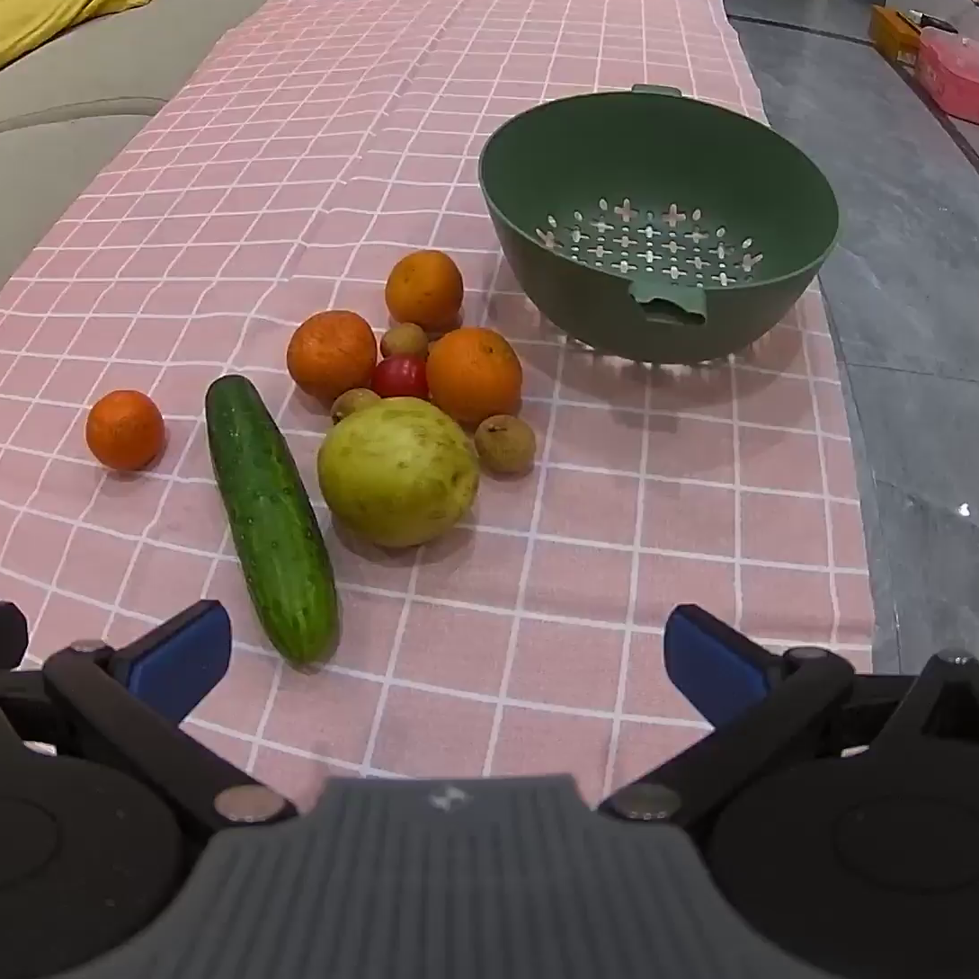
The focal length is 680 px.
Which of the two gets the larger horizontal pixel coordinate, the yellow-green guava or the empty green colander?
the empty green colander
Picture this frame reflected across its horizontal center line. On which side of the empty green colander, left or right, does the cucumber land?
left
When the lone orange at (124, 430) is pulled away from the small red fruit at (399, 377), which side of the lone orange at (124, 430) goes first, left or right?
left
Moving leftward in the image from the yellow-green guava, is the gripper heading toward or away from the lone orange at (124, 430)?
toward
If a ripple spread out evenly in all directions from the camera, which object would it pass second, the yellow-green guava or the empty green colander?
the empty green colander
